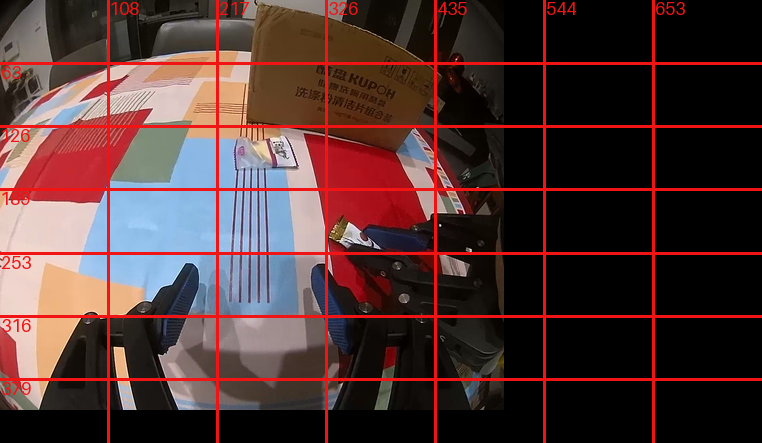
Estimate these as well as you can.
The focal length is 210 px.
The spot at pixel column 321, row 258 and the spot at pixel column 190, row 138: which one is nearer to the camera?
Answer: the spot at pixel column 321, row 258
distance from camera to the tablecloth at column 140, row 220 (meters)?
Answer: approximately 0.160 m
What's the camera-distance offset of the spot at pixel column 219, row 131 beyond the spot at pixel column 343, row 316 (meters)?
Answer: approximately 0.166 m
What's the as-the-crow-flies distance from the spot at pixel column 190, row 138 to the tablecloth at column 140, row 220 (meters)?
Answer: approximately 0.115 m
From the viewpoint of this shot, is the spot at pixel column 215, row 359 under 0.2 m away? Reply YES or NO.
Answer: YES
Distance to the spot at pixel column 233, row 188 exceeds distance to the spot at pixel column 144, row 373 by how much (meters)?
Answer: approximately 0.147 m
